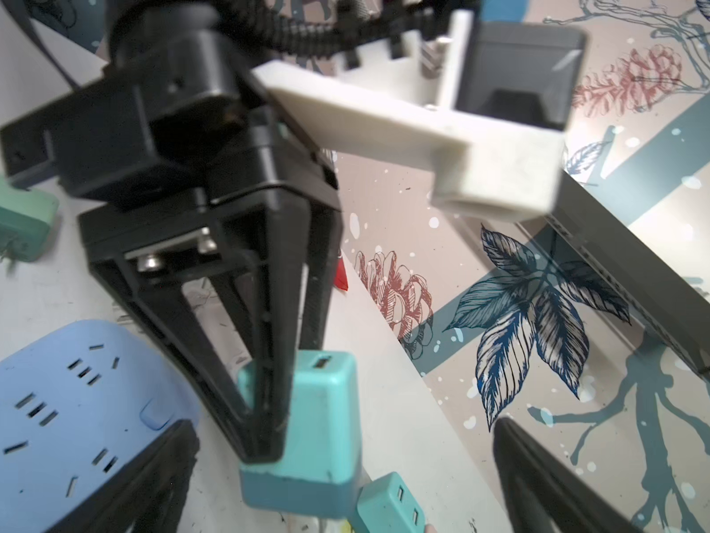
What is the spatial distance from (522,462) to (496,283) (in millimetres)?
594

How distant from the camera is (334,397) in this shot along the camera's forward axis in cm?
9.6

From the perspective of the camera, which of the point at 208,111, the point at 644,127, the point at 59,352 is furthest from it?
the point at 644,127

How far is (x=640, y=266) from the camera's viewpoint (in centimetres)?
39.3

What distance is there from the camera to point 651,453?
0.499 metres

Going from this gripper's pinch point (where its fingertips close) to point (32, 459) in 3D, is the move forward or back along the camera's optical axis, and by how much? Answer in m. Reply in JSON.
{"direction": "forward", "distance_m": 0.032}

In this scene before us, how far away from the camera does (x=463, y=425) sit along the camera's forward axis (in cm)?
61.7

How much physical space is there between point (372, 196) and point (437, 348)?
0.371 m

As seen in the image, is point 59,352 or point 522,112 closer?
point 522,112

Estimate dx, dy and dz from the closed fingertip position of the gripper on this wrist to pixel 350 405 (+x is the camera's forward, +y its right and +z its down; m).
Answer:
(0.007, 0.003, -0.005)

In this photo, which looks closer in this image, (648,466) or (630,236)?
(630,236)

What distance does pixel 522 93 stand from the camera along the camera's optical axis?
7.8cm

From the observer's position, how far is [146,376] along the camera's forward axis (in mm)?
183

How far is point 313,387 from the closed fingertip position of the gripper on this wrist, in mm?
16

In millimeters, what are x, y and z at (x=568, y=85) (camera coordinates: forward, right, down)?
(76, 53, -43)

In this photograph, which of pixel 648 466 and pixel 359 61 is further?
pixel 648 466

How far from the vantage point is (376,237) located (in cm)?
74.3

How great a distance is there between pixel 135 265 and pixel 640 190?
0.728m

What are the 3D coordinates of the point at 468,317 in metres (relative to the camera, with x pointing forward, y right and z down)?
(0.638, 0.235, 0.100)

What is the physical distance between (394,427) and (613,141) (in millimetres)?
607

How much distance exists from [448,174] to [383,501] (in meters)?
0.233

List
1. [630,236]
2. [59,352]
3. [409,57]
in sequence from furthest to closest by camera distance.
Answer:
[630,236]
[59,352]
[409,57]

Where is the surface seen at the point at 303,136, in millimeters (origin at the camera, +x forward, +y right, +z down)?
(100, -18, -41)

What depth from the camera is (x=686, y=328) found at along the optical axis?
37.3 centimetres

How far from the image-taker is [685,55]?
52.6 centimetres

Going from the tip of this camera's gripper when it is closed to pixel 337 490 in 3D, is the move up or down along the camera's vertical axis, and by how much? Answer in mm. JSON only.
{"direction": "down", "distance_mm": 18}
